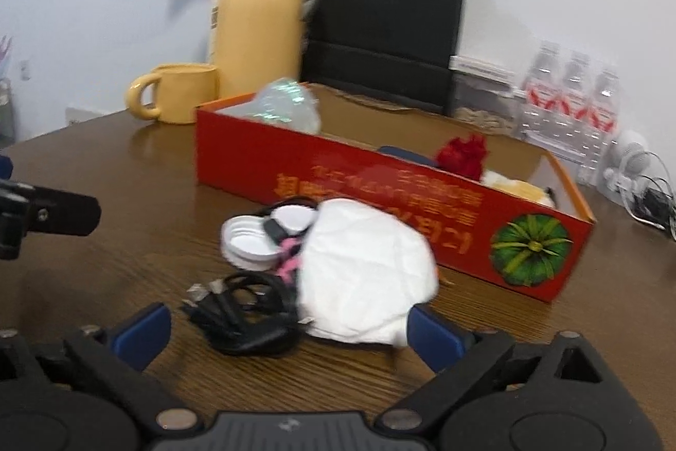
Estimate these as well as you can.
Q: What's the spatial distance between the box at (x=509, y=241) and the white cloth at (x=368, y=266)? Answer in centimeters. A rough figure will do. Reply in plain English.
A: Close to 11 cm.
Q: Please work out how wide the white cloth at (x=368, y=266) is. Answer in centimeters. A rough figure will do. Reply in plain English.
A: My estimate is 8 cm.
Q: If I'm looking through this camera, how far away is the box? Answer in centimeters. A rough figure will do. Reply in plain English.
A: Somewhere near 23 cm.
Q: what is distance of the white cloth at (x=368, y=266) to the camera
Answer in centimeters. A rough figure will do. Reply in plain English.
A: 21 cm or so.
